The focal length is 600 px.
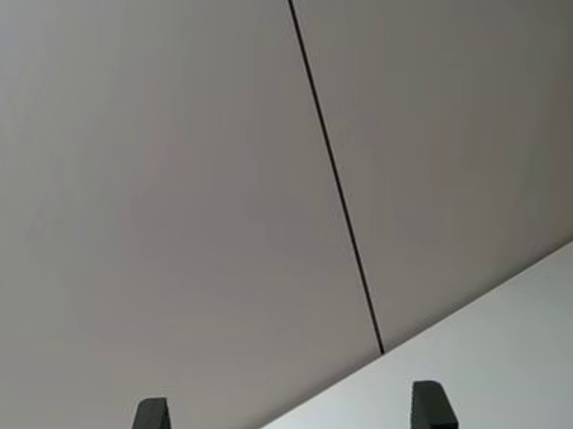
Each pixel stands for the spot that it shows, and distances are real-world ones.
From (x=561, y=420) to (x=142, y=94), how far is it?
16.08 inches

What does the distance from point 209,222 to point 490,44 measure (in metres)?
0.349

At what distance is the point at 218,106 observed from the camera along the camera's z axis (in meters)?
0.497

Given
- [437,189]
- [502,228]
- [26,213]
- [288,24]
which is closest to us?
[26,213]

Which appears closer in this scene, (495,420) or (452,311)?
(495,420)

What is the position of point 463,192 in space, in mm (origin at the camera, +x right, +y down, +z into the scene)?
(186, -23, 638)

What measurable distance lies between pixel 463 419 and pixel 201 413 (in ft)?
0.728

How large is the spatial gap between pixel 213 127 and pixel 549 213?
42.6 centimetres

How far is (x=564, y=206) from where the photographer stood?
0.713 meters

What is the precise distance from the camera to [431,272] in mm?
636

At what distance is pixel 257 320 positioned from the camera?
0.545 m

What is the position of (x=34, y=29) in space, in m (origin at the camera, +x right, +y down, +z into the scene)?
(-0.183, -0.134, 0.421)

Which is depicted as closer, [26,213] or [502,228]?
[26,213]

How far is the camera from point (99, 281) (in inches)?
18.52

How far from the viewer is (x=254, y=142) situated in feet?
1.698

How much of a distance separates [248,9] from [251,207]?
16.8cm

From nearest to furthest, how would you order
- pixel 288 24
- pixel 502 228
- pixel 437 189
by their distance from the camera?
pixel 288 24 < pixel 437 189 < pixel 502 228

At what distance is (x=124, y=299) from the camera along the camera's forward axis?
1.584ft

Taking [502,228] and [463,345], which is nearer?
[463,345]

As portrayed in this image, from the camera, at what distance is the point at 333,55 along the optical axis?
1.773ft

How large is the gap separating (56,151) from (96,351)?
163 millimetres

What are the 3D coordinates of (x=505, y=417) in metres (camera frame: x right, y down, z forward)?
(0.172, 0.160, 0.475)

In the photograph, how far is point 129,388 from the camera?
49.4 centimetres
